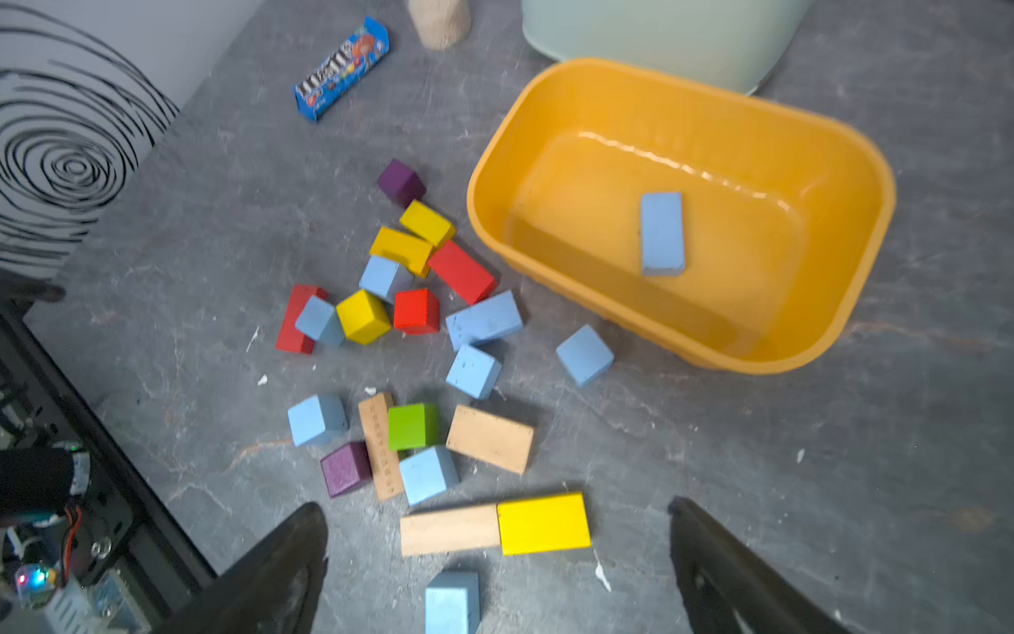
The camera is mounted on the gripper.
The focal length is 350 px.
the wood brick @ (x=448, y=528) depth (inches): 10.1
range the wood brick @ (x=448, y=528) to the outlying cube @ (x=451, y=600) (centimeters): 3.9
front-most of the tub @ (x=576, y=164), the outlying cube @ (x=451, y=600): outlying cube
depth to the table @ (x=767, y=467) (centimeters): 23.5
